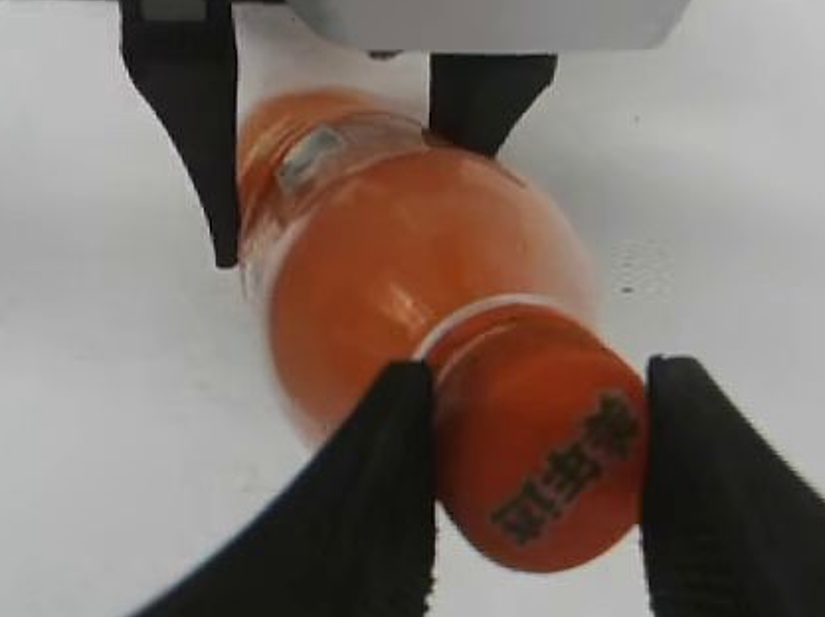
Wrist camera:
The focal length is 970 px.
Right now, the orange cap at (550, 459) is 0.007 m from the gripper tips.
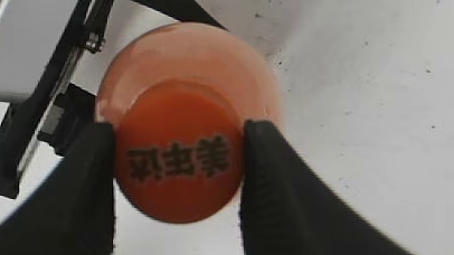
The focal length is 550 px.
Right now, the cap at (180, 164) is 0.005 m from the gripper tips.
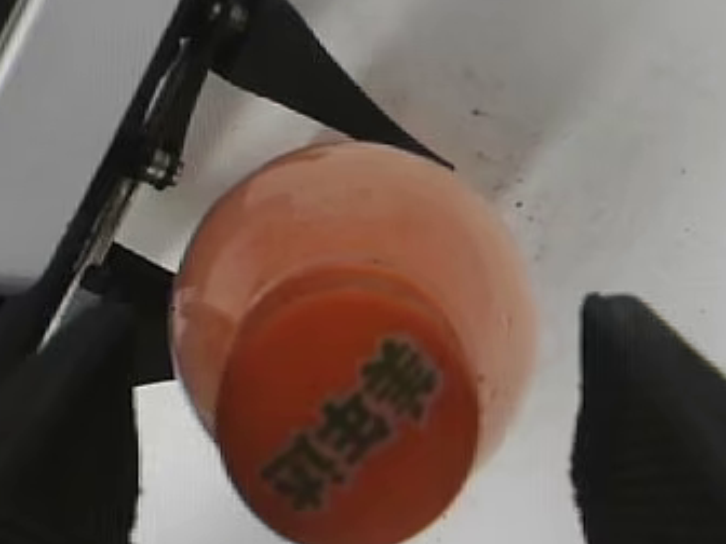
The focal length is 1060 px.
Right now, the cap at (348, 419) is 0.007 m from the gripper tips.
